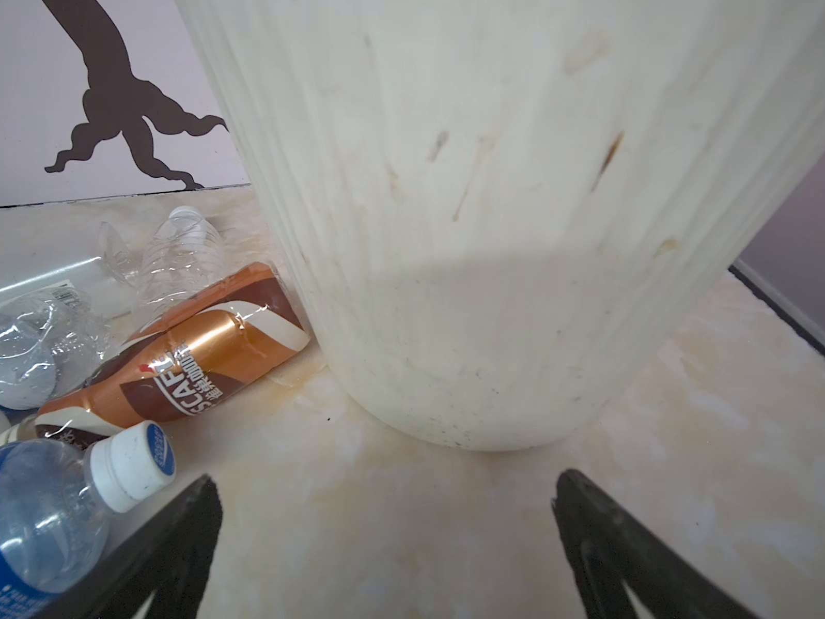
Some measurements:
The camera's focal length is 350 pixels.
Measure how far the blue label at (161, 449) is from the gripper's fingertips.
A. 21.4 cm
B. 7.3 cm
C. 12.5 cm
C
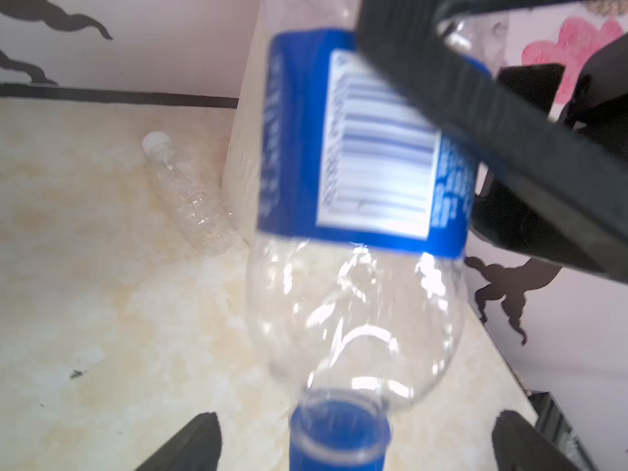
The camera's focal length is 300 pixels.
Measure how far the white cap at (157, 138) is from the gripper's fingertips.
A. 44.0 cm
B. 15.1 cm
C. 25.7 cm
A
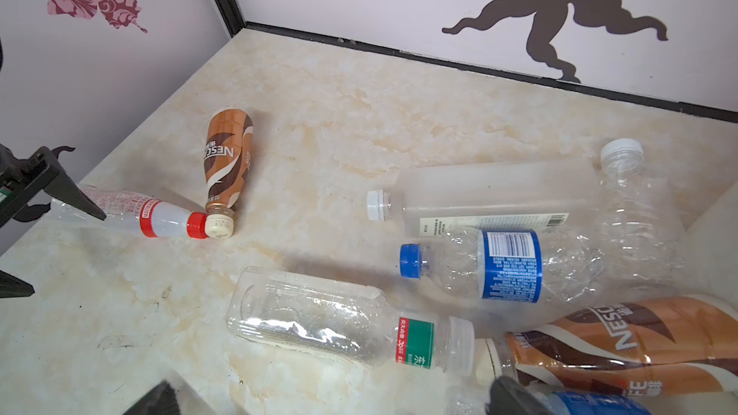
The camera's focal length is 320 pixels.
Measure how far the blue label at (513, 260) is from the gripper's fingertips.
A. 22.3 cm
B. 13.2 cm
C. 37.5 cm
A
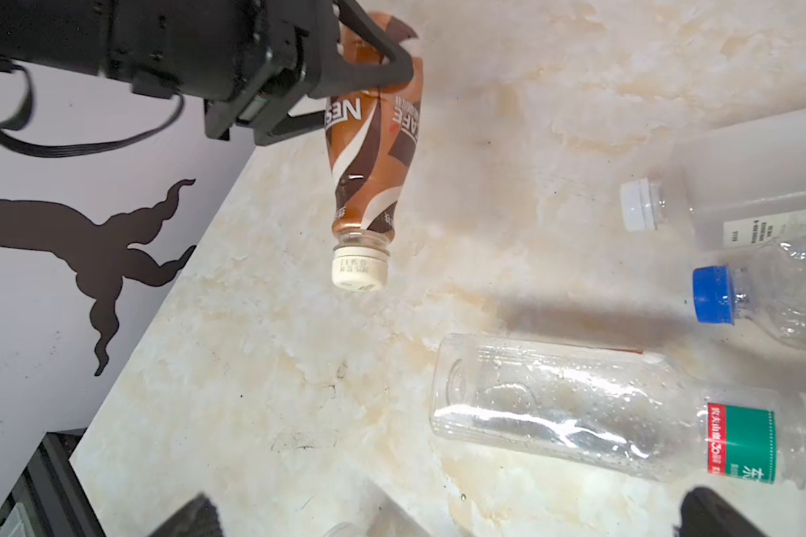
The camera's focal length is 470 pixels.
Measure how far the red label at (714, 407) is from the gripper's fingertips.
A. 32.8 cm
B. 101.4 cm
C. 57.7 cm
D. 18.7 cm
D
